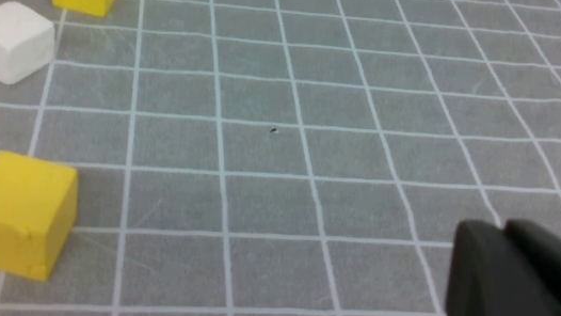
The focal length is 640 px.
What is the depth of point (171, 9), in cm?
44.9
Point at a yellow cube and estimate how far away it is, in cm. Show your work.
Position in the image: (17, 214)
Edge pixels: (4, 269), (31, 158)
Span in the image = √((31 − 4)² + (269 − 158)²) = 114 px
Physical span ≈ 4.7 cm
Depth = focal length × physical span ÷ span in the image = 640 × 4.7 ÷ 114 = 26.4 cm
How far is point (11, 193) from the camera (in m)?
0.27
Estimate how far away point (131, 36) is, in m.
0.42
